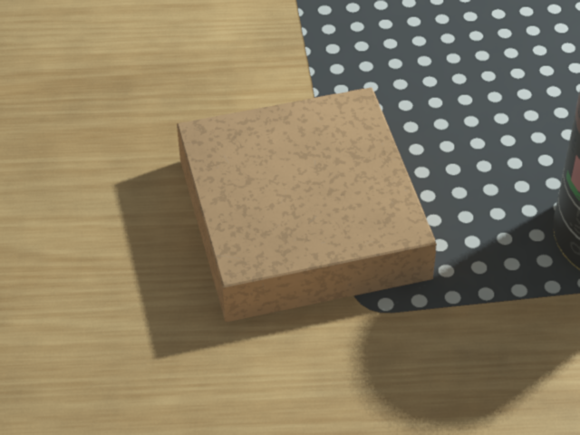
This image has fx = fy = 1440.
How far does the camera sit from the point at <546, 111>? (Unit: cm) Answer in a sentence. Along the camera's viewing axis, the point at <546, 111> is 82.7 cm out.
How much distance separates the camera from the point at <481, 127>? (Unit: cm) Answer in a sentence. The distance from the camera to the point at <481, 127> comes out to 82.0 cm.
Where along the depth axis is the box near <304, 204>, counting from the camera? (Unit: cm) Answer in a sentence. The z-distance from the camera to the box near <304, 204> is 74.3 cm.
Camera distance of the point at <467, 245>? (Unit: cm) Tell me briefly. The depth of the point at <467, 245> is 76.4 cm.
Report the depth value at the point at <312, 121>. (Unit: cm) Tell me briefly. The depth at the point at <312, 121> is 78.1 cm.
